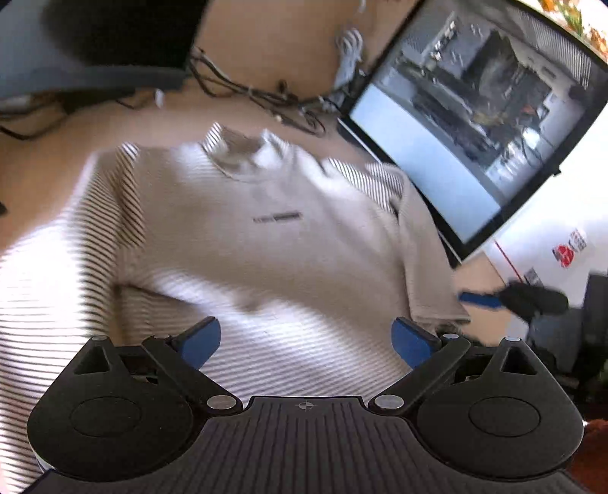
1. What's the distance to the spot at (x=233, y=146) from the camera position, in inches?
about 11.7 inches
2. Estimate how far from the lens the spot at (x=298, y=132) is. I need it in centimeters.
about 40.2 centimeters
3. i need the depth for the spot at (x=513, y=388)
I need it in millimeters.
about 54 millimeters
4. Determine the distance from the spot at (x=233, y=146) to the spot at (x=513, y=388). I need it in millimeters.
about 318 millimeters
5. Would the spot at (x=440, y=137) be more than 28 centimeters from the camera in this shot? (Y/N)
Y
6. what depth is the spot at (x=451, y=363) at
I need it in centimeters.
about 7.5 centimeters
